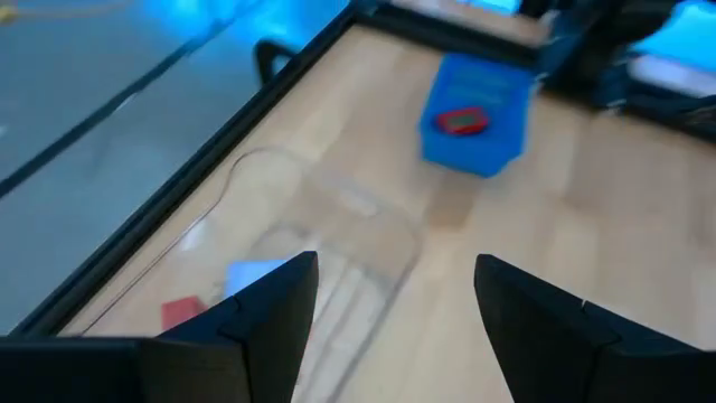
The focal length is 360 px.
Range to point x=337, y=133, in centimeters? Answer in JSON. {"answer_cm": 46.6}
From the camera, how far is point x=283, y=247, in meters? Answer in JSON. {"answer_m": 0.373}
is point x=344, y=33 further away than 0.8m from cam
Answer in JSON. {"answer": false}
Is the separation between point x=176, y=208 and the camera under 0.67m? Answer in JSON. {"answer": true}
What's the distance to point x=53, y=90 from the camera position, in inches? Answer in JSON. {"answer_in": 66.7}
